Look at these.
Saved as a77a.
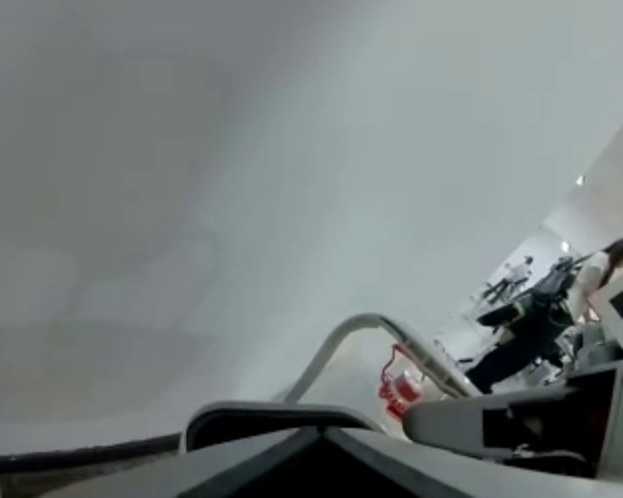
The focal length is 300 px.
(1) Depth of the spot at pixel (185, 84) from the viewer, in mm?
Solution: 193 mm
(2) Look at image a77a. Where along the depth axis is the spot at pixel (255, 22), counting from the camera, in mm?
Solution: 188 mm
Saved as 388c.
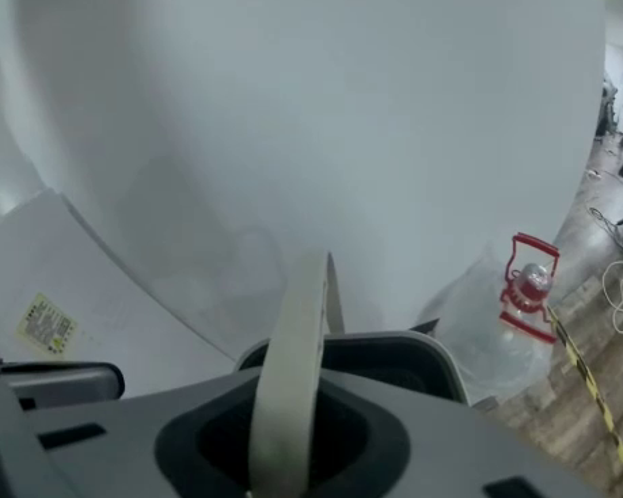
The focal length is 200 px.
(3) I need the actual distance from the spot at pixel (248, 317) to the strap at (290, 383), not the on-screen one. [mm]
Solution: 395 mm
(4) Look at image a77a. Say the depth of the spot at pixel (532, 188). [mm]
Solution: 631 mm
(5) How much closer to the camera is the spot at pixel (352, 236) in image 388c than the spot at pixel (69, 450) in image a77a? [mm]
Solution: 70 mm
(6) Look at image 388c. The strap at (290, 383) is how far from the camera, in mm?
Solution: 74 mm
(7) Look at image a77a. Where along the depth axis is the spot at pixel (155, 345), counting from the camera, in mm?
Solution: 355 mm
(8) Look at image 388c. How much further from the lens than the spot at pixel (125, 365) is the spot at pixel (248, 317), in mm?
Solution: 219 mm
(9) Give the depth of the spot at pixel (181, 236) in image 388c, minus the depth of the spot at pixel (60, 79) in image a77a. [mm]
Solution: 126 mm
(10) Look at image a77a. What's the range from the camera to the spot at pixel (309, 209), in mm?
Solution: 340 mm
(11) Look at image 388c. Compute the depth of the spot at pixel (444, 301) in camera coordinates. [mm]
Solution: 587 mm
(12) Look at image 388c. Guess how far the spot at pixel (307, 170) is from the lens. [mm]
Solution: 261 mm
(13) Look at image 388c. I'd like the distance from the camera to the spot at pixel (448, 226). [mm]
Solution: 380 mm
